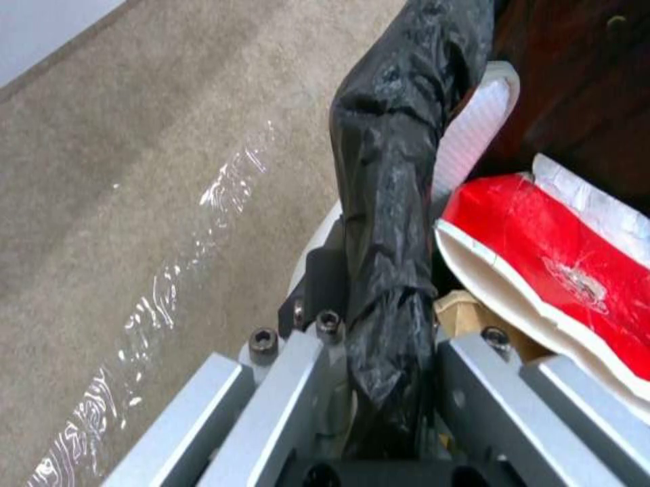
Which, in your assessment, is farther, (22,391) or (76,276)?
(76,276)

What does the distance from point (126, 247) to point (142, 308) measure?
5.8 centimetres

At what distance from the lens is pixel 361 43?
585mm

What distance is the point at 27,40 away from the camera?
377 millimetres

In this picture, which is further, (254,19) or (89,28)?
(254,19)

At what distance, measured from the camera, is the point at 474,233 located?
17.6cm

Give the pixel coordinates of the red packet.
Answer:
(561, 264)

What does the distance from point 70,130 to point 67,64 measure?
75 mm

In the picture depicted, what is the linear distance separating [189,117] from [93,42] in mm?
144

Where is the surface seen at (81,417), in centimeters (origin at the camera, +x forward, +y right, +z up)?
(32.0, -23.6, -12.8)

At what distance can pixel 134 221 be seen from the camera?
0.389 meters

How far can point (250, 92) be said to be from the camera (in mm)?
488

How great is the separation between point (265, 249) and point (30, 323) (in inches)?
9.61

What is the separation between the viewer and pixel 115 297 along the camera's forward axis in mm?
359

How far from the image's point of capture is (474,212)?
0.187 metres

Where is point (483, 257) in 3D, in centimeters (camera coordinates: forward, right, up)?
(16.8, 8.1, -0.6)

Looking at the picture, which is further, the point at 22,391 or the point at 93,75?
the point at 93,75

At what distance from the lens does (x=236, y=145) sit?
1.496ft
